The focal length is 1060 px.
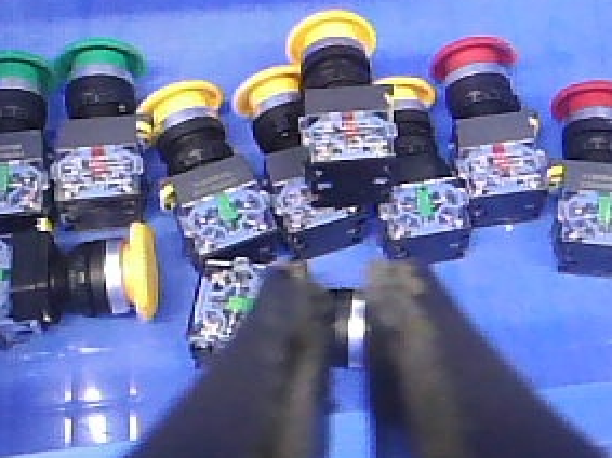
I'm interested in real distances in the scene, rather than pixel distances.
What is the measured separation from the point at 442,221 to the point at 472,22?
0.421 ft

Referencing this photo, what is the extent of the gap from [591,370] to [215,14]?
0.765 feet

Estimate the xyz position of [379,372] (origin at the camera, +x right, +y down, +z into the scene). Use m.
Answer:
(0.006, 0.012, 0.095)

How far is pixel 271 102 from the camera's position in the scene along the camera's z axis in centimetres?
43.9

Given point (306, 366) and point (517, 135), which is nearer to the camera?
point (306, 366)

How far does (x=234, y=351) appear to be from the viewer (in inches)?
3.49

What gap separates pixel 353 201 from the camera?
414 mm

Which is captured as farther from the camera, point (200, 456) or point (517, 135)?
point (517, 135)

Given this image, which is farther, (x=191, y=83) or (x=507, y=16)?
(x=507, y=16)

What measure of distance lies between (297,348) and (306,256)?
0.346 m

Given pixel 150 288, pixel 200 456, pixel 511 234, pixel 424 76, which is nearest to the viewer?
pixel 200 456

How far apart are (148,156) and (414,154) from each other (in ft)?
0.371

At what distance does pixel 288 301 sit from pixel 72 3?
1.419ft

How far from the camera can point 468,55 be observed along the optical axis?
452 mm

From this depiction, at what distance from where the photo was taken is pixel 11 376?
412mm

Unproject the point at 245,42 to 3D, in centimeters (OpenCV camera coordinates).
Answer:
(-2.8, -8.7, 49.1)

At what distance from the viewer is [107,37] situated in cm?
45.0

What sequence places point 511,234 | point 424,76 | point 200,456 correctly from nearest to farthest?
1. point 200,456
2. point 511,234
3. point 424,76

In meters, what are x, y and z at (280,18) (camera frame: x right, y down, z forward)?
(-0.012, -0.099, 0.497)

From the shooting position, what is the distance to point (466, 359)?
84mm

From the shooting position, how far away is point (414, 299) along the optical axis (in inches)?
3.79

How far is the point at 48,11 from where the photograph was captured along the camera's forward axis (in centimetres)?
49.8
